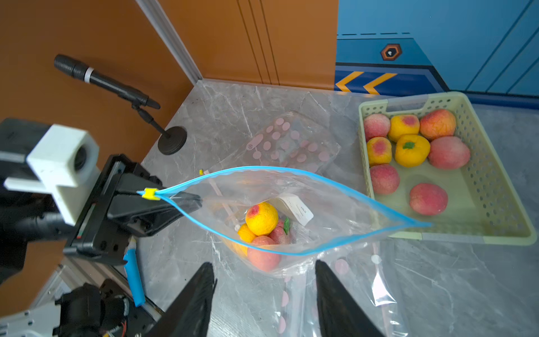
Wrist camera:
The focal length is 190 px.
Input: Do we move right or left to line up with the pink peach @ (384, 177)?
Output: right
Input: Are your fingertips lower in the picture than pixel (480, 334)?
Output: no
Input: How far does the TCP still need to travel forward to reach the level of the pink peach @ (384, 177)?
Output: ~27.9 cm
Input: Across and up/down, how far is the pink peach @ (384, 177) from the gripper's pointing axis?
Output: right 24.9 cm, then down 10.9 cm
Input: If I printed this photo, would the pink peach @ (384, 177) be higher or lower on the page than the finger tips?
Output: higher
